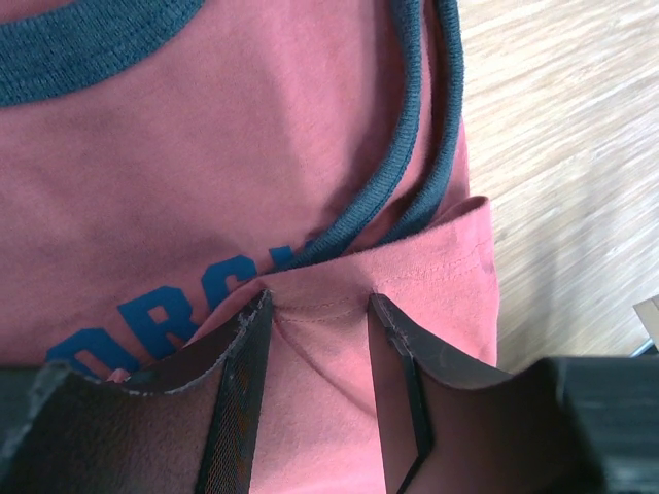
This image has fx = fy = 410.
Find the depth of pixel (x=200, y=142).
In this image, the depth of pixel (x=200, y=142) is roughly 11.9 cm.
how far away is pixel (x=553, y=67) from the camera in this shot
Seen from the camera, pixel (x=553, y=67) lies at a depth of 18.7 cm.
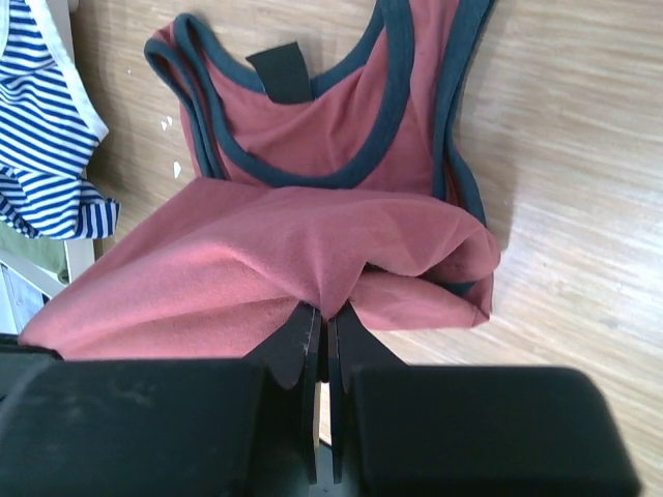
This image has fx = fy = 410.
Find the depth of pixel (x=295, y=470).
In this image, the depth of pixel (x=295, y=470) is roughly 6.7 cm.
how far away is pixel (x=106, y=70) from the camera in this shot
Seen from the camera, pixel (x=106, y=70) lies at a depth of 38.7 cm.
